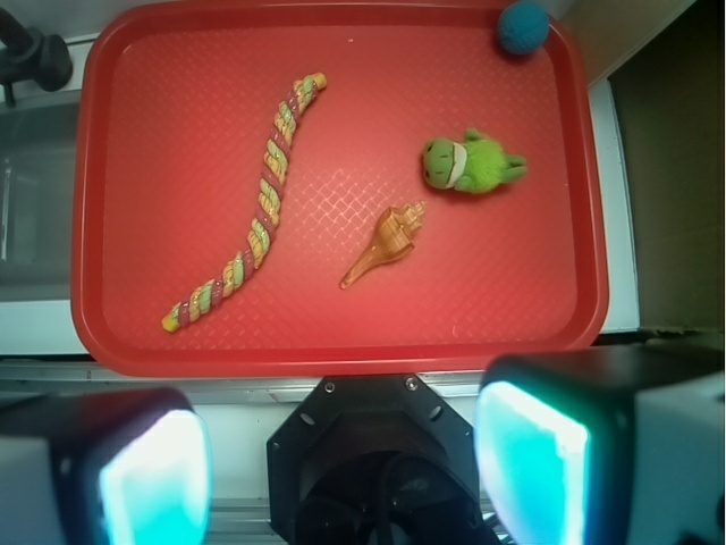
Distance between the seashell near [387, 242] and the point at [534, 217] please 130 millimeters.
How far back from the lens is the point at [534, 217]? 300 millimeters.
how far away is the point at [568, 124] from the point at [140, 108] 358 millimeters.
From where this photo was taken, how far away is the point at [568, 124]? 303 millimeters.
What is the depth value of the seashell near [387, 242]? 270 millimeters.
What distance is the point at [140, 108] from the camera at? 297 millimeters.
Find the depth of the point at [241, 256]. 275 millimeters.
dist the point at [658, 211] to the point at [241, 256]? 339 millimeters.
